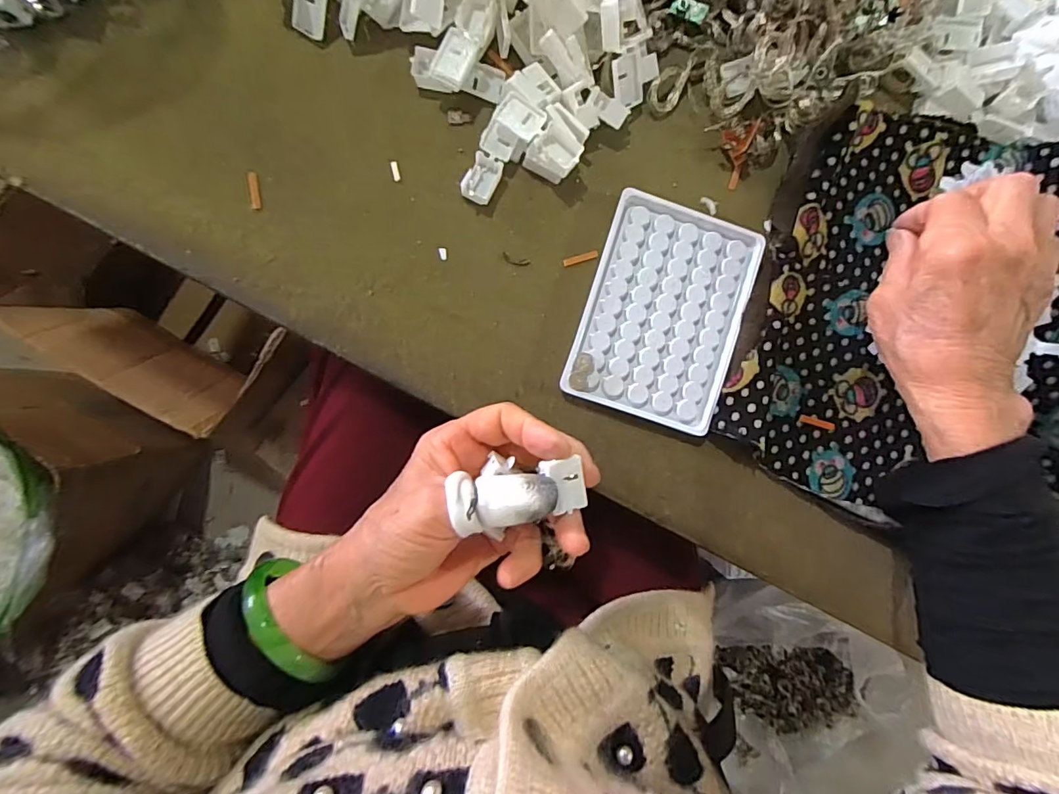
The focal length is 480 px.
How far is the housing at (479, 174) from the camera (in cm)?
29.5
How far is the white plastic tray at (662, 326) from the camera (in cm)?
29.9
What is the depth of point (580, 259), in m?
0.299
